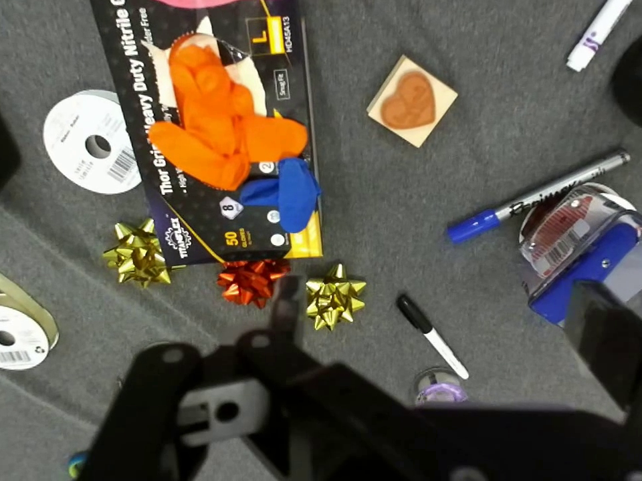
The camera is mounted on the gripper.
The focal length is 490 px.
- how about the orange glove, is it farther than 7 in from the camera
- yes
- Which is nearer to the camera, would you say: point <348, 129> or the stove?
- stove not visible
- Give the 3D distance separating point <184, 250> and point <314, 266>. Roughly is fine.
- 5 in
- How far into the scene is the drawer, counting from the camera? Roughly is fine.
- not visible
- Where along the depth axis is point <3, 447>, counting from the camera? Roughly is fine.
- 24 in
